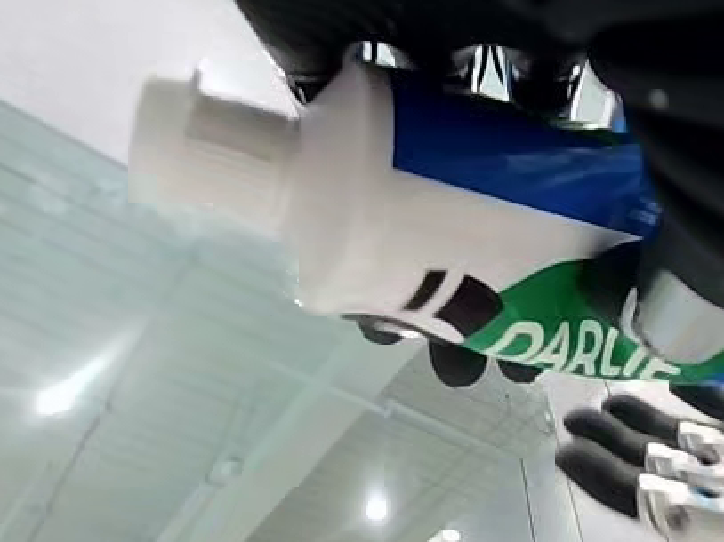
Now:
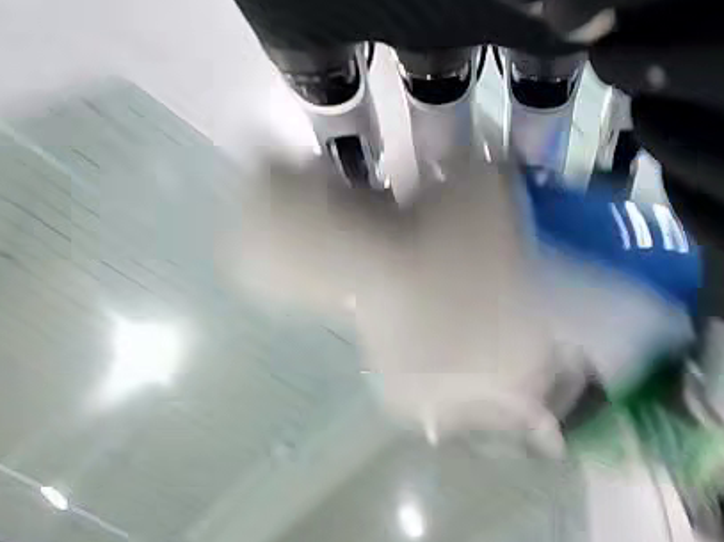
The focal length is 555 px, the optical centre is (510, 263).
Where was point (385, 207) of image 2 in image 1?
moved
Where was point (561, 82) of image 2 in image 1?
on the gripper
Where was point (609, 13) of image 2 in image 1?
on the gripper
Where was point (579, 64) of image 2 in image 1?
on the gripper
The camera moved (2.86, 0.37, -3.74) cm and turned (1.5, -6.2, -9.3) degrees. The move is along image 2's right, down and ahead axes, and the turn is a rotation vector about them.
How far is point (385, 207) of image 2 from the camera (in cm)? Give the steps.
Match in image 1: it moved, so can't triangulate
Estimated depth ≈ 14.0 cm
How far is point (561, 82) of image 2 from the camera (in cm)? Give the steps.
Match in image 1: it moves with the camera, so can't triangulate
Estimated depth ≈ 12.9 cm
